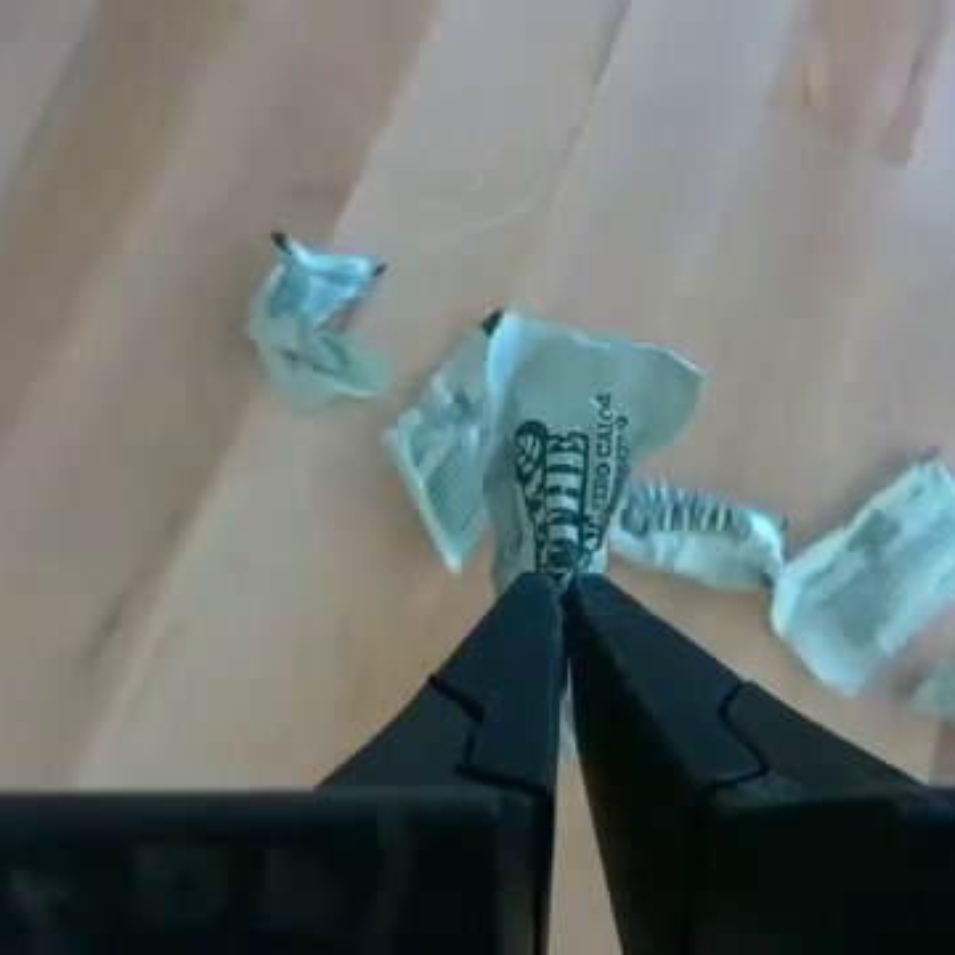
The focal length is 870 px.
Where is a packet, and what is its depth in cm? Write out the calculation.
Position in the image: (903, 561)
Opposite edges: (841, 528), (924, 621)
Size in the image = sqrt((924 - 841)^2 + (621 - 528)^2) = 125 px
Real size ≈ 2.9 cm
Depth = focal length * real size / size in the image = 870 * 2.9 / 125 = 20.2 cm
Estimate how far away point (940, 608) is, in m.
0.206
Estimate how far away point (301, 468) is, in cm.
19.4
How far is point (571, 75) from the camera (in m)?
0.227
